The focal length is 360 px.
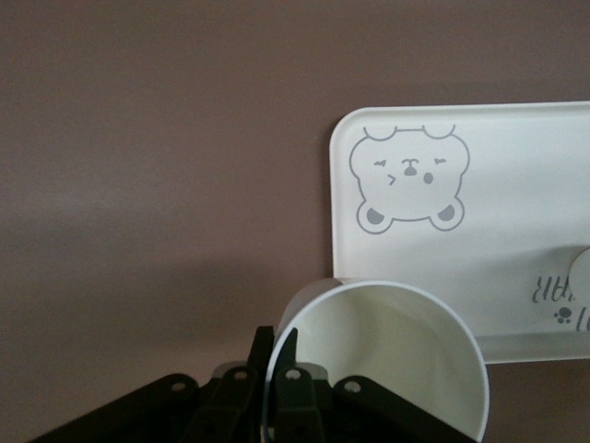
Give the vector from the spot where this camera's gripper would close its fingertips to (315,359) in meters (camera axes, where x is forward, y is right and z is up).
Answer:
(0.031, 0.020, -0.011)

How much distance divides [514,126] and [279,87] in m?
0.20

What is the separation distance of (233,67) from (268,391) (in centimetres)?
25.7

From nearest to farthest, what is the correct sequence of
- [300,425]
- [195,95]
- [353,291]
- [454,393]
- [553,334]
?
[300,425]
[454,393]
[353,291]
[195,95]
[553,334]

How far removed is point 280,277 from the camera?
30.8 centimetres

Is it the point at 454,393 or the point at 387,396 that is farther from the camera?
the point at 454,393

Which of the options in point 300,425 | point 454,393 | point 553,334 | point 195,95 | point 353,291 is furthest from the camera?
point 553,334

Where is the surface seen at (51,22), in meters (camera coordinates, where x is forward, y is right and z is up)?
(0.285, -0.198, 0.163)

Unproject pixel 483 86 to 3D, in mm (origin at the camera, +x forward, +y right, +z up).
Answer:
(301, 158, 118)

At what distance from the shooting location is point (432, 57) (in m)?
0.30

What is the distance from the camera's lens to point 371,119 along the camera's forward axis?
0.972 feet

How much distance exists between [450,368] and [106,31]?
33.9 cm

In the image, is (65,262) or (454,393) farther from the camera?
(65,262)

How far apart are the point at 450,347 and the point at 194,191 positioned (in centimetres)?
22.7

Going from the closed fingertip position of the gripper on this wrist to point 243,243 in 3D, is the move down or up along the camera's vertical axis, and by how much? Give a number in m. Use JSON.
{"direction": "up", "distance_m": 0.047}

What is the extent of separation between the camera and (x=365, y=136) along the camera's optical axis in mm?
298

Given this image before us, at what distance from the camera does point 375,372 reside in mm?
193

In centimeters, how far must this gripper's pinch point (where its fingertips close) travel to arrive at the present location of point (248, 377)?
4.9

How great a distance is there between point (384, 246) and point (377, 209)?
0.106ft

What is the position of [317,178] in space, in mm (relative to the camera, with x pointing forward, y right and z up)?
(303, 17, 40)

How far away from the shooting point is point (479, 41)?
0.979 ft

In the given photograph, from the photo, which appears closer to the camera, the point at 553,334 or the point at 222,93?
the point at 222,93

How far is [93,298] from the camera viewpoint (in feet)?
1.00

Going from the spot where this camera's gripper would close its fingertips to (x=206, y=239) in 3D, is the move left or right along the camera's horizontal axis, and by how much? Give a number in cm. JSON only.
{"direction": "left", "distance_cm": 6.8}

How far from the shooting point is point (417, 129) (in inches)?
11.80

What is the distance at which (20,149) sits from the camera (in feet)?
0.96

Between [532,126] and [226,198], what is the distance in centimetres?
26.8
